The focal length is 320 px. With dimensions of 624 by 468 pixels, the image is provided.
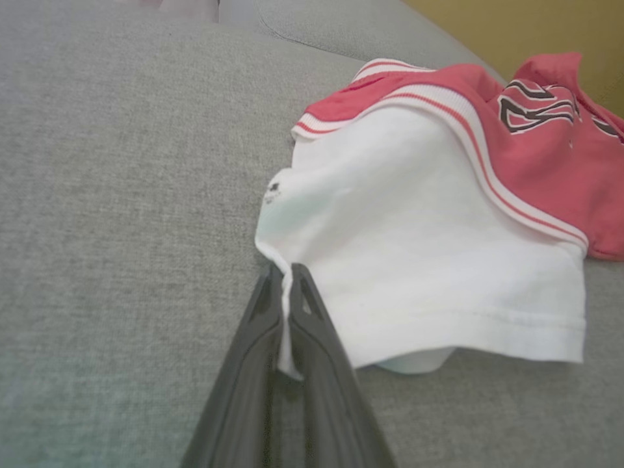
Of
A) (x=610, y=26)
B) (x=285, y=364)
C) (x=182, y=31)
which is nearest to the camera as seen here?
(x=285, y=364)

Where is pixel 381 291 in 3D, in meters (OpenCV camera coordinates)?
(0.023, 0.019, 0.105)

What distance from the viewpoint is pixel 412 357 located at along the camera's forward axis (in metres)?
0.095

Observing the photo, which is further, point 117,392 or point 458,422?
point 458,422

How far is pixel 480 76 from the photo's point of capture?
0.163 meters

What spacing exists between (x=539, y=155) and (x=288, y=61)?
16.5 centimetres

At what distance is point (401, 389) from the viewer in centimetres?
9.3

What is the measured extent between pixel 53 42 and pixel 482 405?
0.243 meters

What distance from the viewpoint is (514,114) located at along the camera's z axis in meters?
0.197

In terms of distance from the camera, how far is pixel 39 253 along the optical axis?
79mm

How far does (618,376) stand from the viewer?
0.131 meters

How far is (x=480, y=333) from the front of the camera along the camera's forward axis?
3.93 inches

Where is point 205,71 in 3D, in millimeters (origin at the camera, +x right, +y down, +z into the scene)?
(-58, -90, 173)

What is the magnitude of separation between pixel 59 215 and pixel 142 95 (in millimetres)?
76

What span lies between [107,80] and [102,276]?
0.346ft

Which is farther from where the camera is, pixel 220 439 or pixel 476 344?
pixel 476 344

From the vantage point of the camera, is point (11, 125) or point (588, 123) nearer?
point (11, 125)

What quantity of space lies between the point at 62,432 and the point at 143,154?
0.092 metres

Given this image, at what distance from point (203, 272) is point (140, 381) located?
3.4 cm

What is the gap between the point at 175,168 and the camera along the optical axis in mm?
116

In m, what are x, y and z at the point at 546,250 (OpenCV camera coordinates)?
(0.093, 0.007, 0.132)

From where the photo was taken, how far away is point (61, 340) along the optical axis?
69 mm

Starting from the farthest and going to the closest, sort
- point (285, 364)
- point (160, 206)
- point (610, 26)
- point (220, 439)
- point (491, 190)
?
point (610, 26) > point (491, 190) > point (160, 206) > point (285, 364) > point (220, 439)
